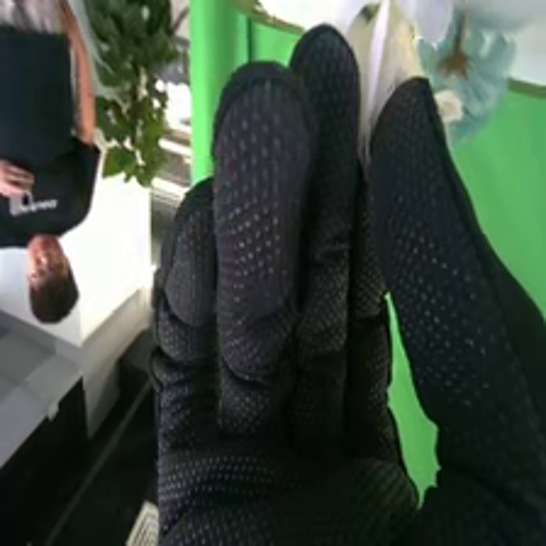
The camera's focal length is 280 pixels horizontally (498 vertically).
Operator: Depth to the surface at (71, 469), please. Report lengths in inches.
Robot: 99
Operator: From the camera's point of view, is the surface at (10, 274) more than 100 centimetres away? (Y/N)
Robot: Y
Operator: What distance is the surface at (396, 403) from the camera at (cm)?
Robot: 118
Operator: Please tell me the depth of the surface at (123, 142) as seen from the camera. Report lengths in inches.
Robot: 102
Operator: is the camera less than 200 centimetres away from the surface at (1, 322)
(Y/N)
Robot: N
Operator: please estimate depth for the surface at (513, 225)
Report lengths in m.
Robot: 1.00
